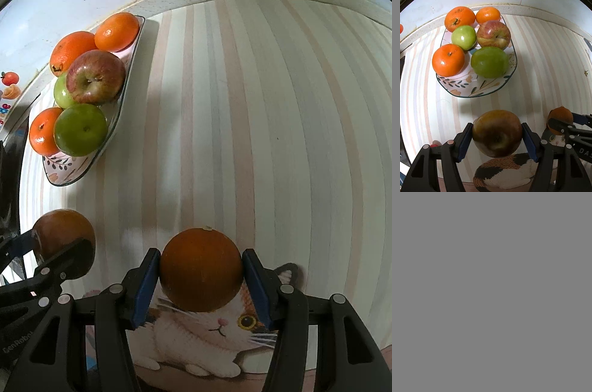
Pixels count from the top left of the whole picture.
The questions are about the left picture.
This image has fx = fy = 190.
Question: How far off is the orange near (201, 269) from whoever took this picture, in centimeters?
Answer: 9.0 centimeters

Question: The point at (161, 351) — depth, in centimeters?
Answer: 15.0 centimeters

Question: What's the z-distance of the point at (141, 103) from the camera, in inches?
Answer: 6.7 inches

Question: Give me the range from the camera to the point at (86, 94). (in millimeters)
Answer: 138 millimeters

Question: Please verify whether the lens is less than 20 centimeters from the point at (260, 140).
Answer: yep

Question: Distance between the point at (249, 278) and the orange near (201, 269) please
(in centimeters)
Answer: 2.8 centimeters

